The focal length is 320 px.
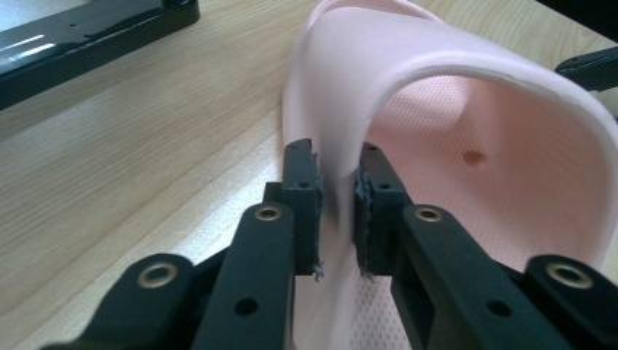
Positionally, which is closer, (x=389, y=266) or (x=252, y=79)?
(x=389, y=266)

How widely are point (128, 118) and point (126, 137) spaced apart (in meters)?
0.011

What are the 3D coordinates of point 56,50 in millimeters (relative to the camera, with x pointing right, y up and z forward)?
(-112, 56, 140)

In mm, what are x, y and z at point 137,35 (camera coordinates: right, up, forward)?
(-88, 72, 162)

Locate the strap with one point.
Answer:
[437,80]

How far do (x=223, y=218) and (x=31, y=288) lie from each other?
6.3 cm

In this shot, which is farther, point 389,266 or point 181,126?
point 181,126

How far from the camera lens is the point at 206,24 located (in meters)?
0.189

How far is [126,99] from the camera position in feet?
0.483

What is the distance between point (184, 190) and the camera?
128 millimetres

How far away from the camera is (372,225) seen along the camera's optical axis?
8.3 cm

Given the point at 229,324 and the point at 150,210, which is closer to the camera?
the point at 229,324

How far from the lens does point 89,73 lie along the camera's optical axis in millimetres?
151

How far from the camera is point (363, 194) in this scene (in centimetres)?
8.6

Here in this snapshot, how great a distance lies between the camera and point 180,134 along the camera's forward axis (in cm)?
14.3

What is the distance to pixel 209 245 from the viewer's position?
0.388 feet

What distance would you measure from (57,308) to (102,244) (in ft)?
0.073

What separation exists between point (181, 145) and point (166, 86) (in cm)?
3.8
